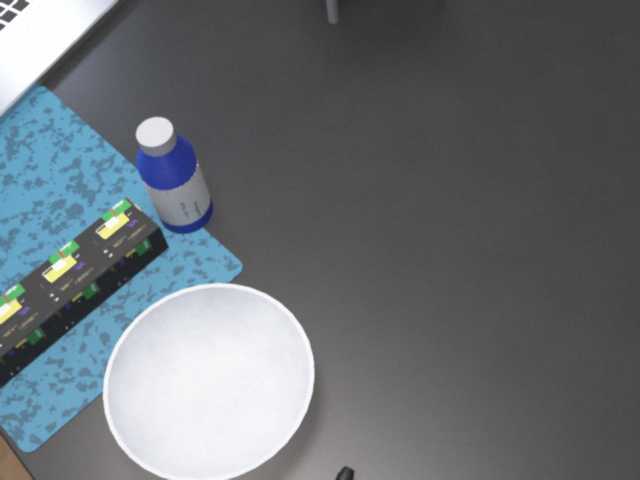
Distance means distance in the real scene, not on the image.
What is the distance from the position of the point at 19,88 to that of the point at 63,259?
0.238 m

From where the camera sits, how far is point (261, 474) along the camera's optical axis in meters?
0.680

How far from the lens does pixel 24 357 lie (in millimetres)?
735

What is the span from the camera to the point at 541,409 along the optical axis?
68.6 cm

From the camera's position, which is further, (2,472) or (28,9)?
(2,472)

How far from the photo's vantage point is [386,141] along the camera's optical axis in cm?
83.6

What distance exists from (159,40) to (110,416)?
17.19 inches

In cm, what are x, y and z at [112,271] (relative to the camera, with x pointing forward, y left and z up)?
(75.3, 17.6, -2.7)

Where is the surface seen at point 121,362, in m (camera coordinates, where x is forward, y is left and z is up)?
(0.696, 0.156, -0.096)

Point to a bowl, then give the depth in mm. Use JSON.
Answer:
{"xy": [208, 383], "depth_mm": 720}

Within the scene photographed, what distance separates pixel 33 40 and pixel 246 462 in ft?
1.722

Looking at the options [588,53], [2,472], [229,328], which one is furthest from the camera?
[2,472]

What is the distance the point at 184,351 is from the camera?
0.730 meters

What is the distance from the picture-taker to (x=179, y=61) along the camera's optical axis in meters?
0.916

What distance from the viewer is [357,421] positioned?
0.695 metres

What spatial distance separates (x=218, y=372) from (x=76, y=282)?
14.2cm

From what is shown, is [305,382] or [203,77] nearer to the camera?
[305,382]

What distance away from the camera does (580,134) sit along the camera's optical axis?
0.820 meters
